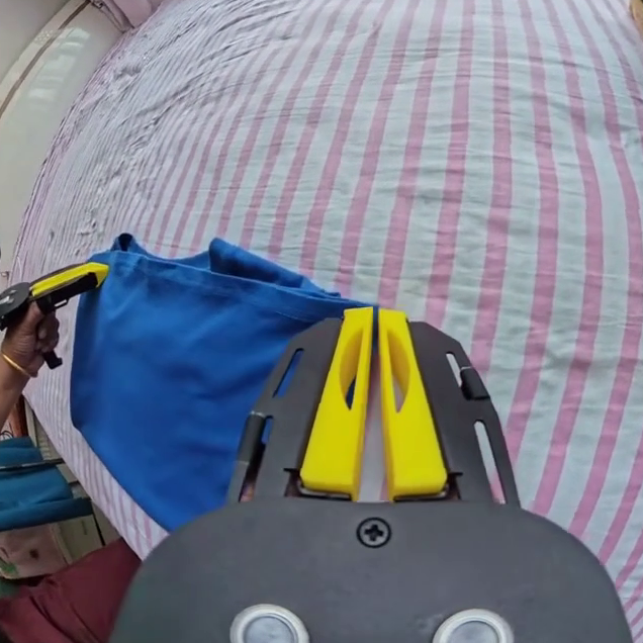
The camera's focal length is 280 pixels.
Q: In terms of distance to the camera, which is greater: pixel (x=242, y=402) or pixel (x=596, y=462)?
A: Of pixel (x=242, y=402) and pixel (x=596, y=462), the more distant from the viewpoint is pixel (x=242, y=402).
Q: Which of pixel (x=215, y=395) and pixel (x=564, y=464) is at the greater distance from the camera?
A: Of pixel (x=215, y=395) and pixel (x=564, y=464), the camera is farther from pixel (x=215, y=395).
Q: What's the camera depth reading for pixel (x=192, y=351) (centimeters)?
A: Looking through the camera, pixel (x=192, y=351) is about 25.0 cm away.
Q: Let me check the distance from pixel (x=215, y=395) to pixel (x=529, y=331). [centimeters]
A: Taking depth into account, pixel (x=215, y=395) and pixel (x=529, y=331) are 24.4 cm apart.
